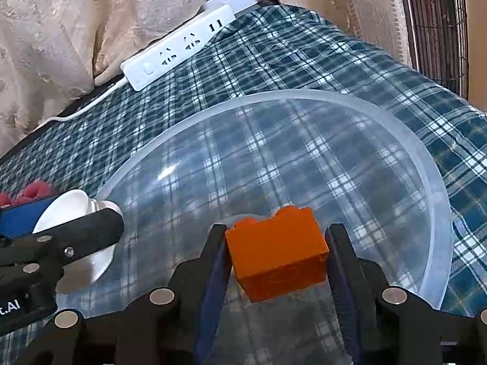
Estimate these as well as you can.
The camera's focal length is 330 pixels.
Query: Which side of the orange block seen at (280, 255), left or right as the camera sees it, would you poke so that it slides farther from the white power strip seen at (187, 39)?
Result: Left
Query: If the white power strip seen at (187, 39) and the orange block seen at (280, 255) got mixed up and traded places, where would the white power strip seen at (187, 39) sit relative to the orange block seen at (280, 255) afterward, right or left?
Result: Right
